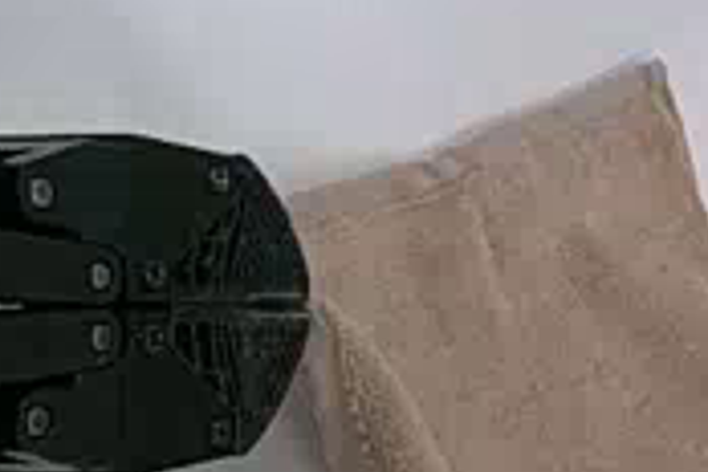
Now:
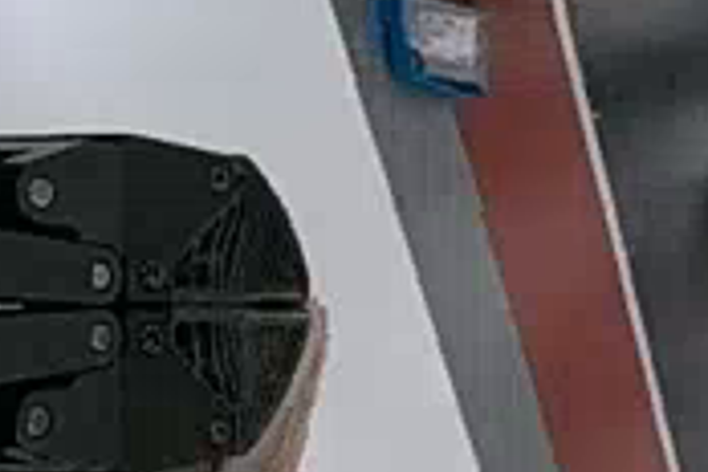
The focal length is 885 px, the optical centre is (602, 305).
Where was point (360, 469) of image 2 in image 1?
out of view
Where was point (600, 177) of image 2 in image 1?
out of view
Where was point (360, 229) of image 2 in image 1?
out of view
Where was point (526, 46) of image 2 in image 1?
out of view
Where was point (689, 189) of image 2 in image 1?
out of view
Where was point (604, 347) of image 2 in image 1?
out of view
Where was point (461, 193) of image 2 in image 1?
out of view
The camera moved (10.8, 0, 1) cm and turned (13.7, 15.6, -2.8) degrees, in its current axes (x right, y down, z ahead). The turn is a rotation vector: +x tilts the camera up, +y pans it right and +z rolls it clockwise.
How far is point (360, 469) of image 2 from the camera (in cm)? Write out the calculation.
Match in image 1: out of view, so can't triangulate
Depth by eye ≈ 53.5 cm
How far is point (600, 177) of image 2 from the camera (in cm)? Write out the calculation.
Match in image 1: out of view, so can't triangulate
Depth by eye ≈ 313.6 cm
